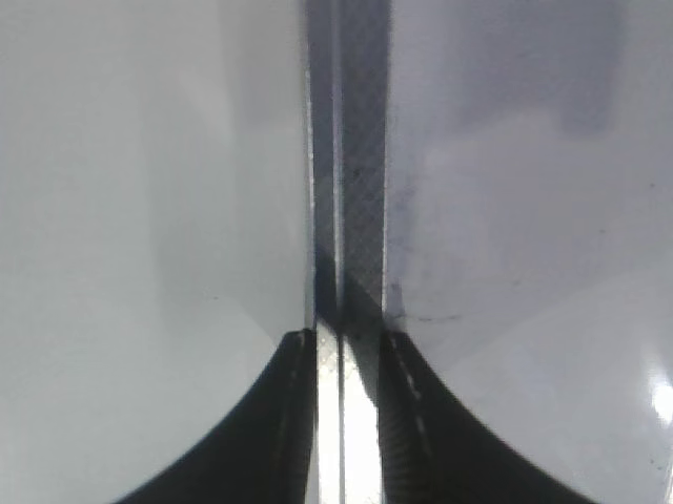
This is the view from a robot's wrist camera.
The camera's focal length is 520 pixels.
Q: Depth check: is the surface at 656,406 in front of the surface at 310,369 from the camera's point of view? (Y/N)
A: N
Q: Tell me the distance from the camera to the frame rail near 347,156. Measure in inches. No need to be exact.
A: Depth: 4 in.
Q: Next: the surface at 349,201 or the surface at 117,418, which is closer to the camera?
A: The surface at 349,201 is closer to the camera.
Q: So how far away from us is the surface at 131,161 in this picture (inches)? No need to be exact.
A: It's roughly 4 in from the lens.
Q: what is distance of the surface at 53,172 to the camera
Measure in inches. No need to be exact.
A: It's 4 in away.
